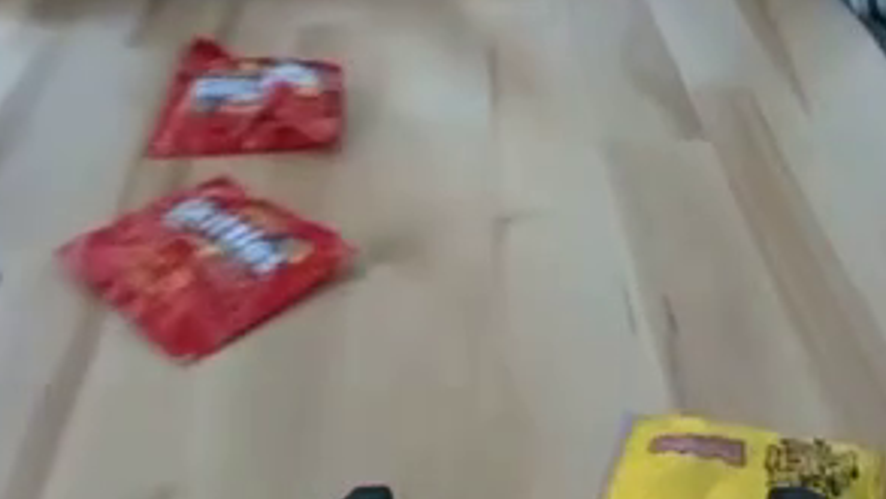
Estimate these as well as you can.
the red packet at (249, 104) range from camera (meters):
0.409
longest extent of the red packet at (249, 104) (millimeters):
77
